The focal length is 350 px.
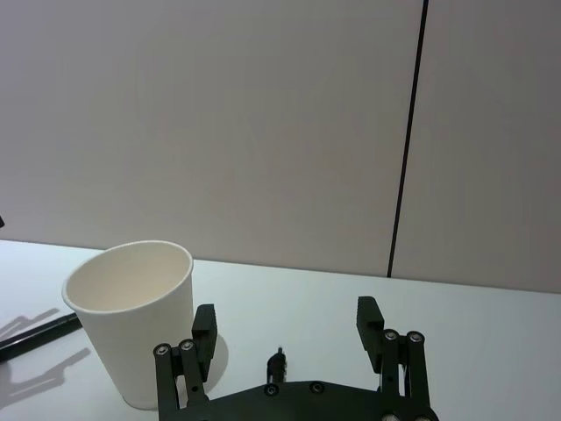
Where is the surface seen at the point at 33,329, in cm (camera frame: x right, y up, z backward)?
(-25.1, -12.2, -35.1)

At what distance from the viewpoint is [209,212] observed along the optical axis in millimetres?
445

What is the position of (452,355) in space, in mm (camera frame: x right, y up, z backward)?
(168, -139, -329)

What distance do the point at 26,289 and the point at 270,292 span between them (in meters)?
0.307

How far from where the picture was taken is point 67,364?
33.3 centimetres

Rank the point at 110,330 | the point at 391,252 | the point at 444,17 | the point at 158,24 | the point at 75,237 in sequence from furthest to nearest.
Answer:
1. the point at 75,237
2. the point at 391,252
3. the point at 158,24
4. the point at 444,17
5. the point at 110,330

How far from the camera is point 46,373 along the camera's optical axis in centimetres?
32.5

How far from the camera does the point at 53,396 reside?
30.4 centimetres

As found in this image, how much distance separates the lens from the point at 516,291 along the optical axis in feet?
1.306

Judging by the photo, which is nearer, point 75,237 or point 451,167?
point 451,167

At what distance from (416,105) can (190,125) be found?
0.788ft

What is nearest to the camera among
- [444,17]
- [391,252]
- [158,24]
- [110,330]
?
[110,330]

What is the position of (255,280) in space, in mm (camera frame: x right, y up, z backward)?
(-28, -86, -429)

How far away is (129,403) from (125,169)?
0.893 feet

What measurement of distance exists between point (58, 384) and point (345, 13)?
425 millimetres

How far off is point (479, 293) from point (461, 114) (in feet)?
0.691

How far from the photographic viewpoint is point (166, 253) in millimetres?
297

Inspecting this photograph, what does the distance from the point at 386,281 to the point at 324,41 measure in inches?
10.93

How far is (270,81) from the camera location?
34.7cm

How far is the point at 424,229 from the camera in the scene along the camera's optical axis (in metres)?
0.392

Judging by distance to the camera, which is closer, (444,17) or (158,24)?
(444,17)

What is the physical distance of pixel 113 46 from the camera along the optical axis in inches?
14.37

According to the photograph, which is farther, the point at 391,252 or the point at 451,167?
the point at 391,252
